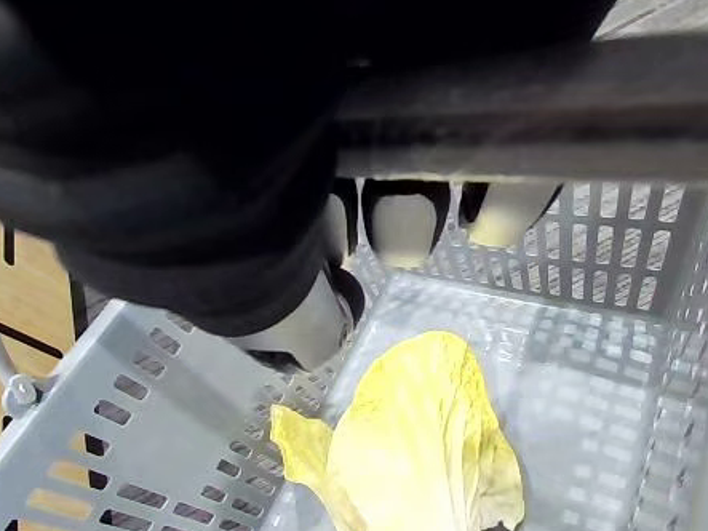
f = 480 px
Question: Check whether the distance from the camera to the basket handle @ [592, 101] is below 30 mm.
Answer: No

Question: Check whether the distance from the camera to the spot at [656, 53] is below 35 mm.
Answer: No

Question: Check whether the distance from the camera to the spot at [278, 530] is below 200 mm.
Answer: No

Question: Check whether the distance from the camera to the spot at [288, 162] is below 30 mm.
Answer: No

Question: Check whether the distance from the camera to the spot at [537, 243] is below 200 mm.
Answer: No

Question: Check whether the distance from the camera to the spot at [261, 493] is below 170 mm.
Answer: No

Question: What is the distance between the camera and the spot at [576, 504]?
Answer: Approximately 294 mm

